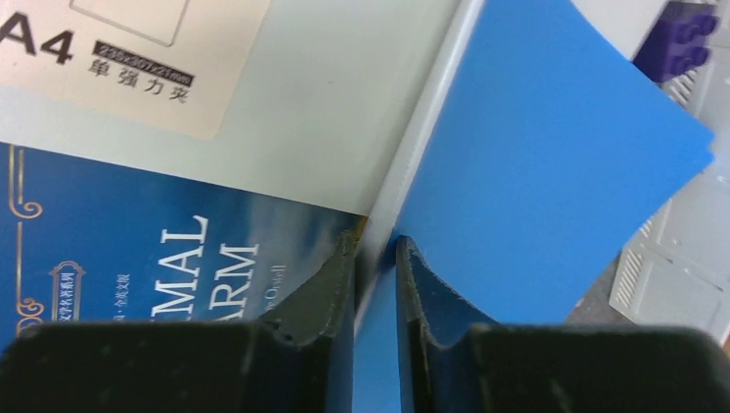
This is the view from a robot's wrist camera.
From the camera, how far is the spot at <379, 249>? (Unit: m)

0.148 m

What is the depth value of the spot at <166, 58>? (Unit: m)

0.104 m

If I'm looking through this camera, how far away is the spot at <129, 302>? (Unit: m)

0.147 m

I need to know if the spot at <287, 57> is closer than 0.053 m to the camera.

nope

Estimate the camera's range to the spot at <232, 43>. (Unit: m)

0.110 m

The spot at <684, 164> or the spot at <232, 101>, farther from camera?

the spot at <684, 164>

